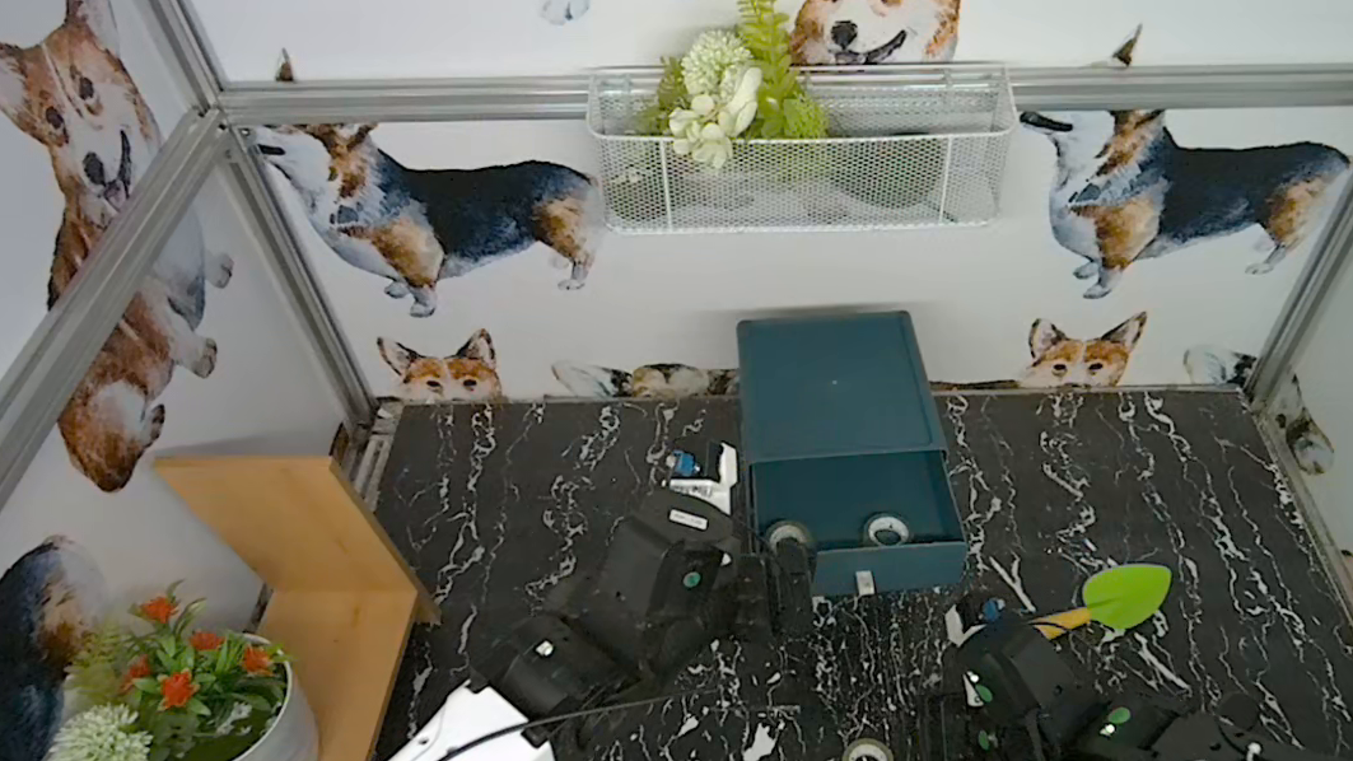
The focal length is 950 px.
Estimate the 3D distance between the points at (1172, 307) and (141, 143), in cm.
111.1
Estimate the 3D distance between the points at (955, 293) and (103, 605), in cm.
92.2
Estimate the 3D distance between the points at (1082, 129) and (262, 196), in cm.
86.9
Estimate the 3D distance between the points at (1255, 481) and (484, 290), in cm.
96.2
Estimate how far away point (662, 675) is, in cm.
57.9
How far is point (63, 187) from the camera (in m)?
0.750
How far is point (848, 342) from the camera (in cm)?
98.8
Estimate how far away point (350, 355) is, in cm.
119.3
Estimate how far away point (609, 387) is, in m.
1.268
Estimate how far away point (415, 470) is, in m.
1.179
